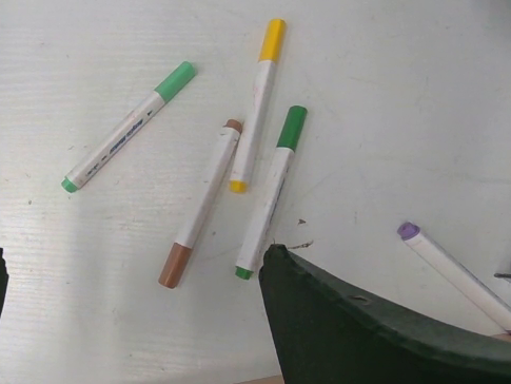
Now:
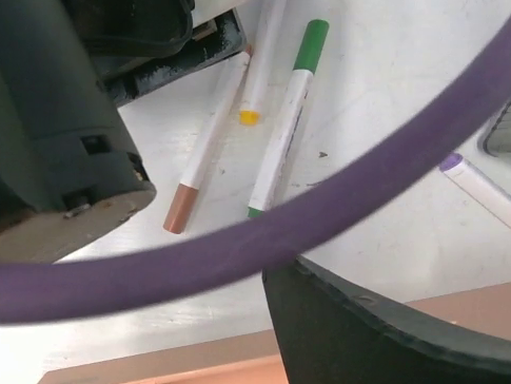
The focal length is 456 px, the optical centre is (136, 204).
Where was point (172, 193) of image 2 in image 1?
[167, 251]
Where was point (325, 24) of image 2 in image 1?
[303, 110]
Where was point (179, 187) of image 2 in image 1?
[174, 245]
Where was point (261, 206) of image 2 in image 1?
[247, 265]
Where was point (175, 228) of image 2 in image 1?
[170, 282]
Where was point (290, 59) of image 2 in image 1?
[273, 138]
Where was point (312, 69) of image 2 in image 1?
[292, 147]
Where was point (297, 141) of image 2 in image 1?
[279, 209]
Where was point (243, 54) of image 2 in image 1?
[234, 131]
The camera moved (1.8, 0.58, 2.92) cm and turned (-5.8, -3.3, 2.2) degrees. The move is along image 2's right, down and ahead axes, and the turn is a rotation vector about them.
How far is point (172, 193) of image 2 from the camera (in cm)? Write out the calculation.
Match in image 1: (167, 251)
Lens distortion: small
Without the rotation = (167, 251) rotated by (5.8, 3.3, -2.2) degrees = (194, 203)
Parallax in x = 194 - 172 = 22 px
Pixels from centre = 194 - 136 = 58 px
Depth = (focal length * move right - pixels from centre * move ahead) / parallax = (456 * 1.8 - 58 * 2.92) / 22 = (820.8 - 169.36) / 22 = 651.44 / 22 = 29.6 cm
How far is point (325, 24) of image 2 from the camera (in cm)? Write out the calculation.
Match in image 1: (303, 110)
Lens distortion: small
Without the rotation = (303, 110) rotated by (5.8, 3.3, -2.2) degrees = (334, 51)
Parallax in y = 51 - 24 = 27 px
Pixels from centre = 51 - 204 = -153 px
Depth = (focal length * move down - pixels from centre * move ahead) / parallax = (456 * 0.58 - (-153) * 2.92) / 27 = (264.48 - (-446.76)) / 27 = 711.24 / 27 = 26.3 cm
